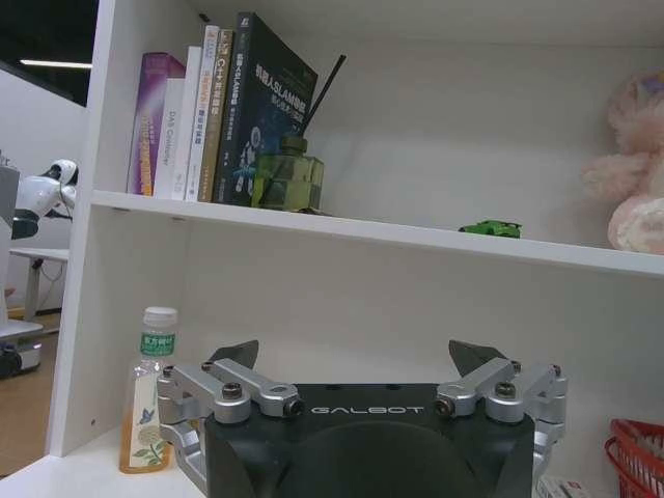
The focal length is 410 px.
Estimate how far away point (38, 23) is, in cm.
520.4
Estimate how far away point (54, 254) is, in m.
3.113
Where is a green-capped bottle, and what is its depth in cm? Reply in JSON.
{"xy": [148, 403], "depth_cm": 50.3}
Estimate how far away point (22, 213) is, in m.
2.522
